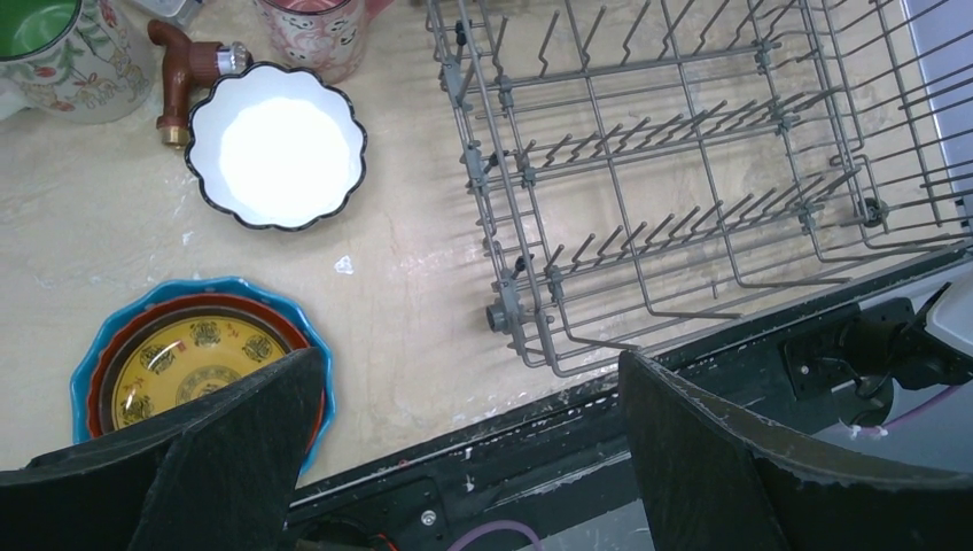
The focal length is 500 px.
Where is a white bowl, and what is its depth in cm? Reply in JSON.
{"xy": [278, 138], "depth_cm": 44.1}
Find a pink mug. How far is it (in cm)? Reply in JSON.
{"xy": [319, 28], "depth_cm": 36.5}
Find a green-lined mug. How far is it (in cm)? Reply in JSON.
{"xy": [76, 56], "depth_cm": 33.2}
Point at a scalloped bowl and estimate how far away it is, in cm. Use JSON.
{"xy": [180, 307], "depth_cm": 39.8}
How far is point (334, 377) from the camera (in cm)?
45.0
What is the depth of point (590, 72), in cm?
51.4
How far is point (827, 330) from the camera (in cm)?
57.1
